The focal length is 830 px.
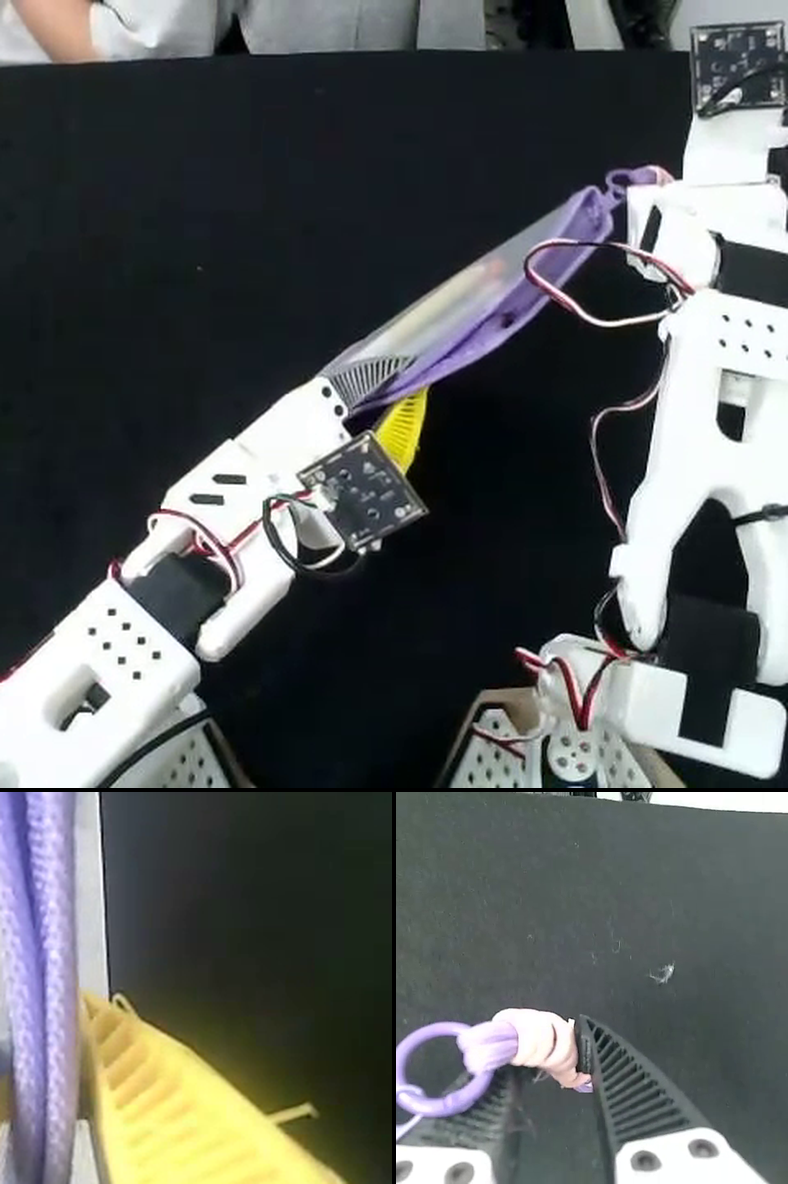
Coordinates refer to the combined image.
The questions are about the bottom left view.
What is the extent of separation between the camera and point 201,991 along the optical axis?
1.079 ft

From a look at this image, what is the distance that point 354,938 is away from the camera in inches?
12.34

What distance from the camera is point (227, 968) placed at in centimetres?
33.2

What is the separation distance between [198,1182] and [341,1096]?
0.185 m

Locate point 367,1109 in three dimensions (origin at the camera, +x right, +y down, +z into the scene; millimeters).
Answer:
(52, 37, 267)

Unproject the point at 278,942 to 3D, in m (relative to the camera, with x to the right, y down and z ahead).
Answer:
(0.032, -0.018, 0.329)

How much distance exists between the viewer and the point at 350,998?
0.973 feet

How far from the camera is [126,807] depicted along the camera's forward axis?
43.6cm

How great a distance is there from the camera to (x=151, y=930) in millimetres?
364

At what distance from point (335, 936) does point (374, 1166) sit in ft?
0.313

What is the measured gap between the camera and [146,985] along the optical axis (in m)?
0.344

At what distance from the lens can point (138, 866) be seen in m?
0.399

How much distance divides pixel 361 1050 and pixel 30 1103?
17.7 cm

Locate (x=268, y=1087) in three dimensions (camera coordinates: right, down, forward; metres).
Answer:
(0.024, 0.033, 0.287)

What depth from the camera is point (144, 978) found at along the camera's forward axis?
0.347m
